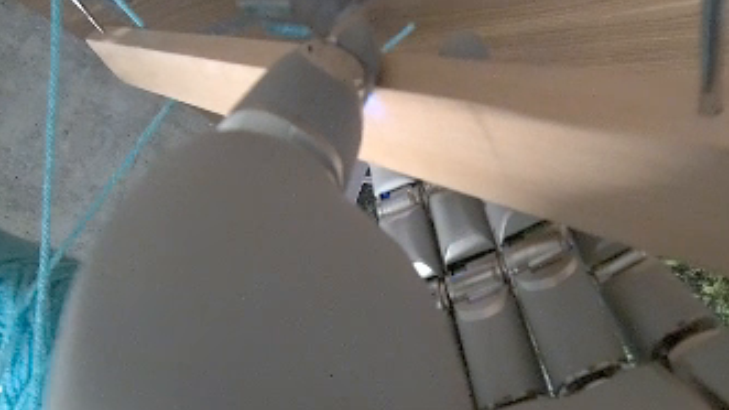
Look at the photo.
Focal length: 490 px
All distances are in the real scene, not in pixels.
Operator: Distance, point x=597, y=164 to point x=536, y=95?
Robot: 0.019 metres
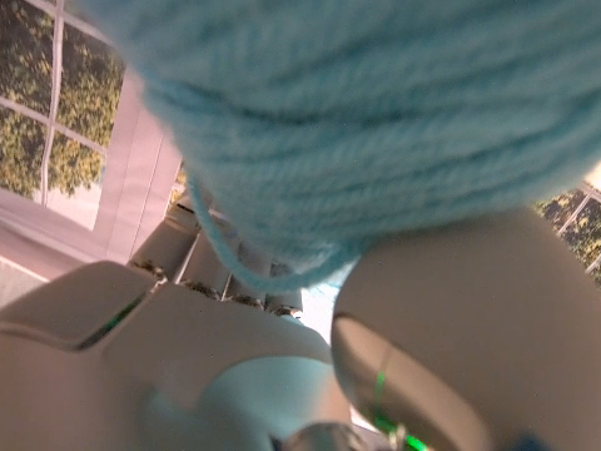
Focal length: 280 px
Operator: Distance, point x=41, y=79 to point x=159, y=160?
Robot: 0.268 metres
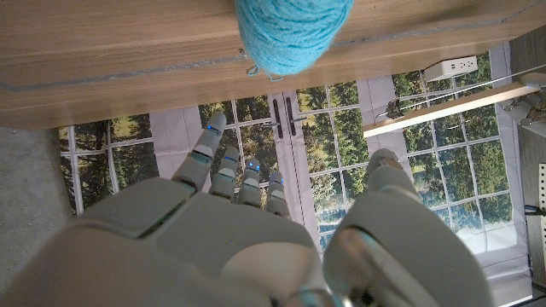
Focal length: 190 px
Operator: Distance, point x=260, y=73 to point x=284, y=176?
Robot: 0.315 metres
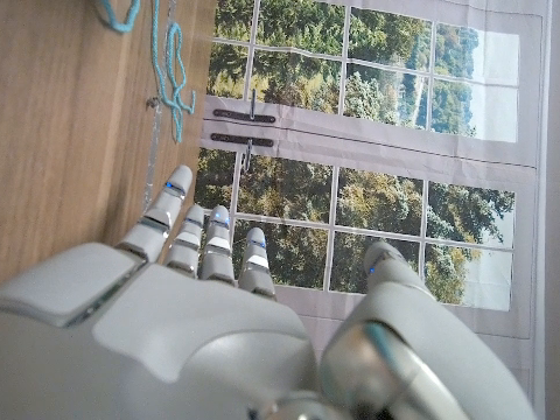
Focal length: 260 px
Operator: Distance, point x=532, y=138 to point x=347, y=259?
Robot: 0.438 metres
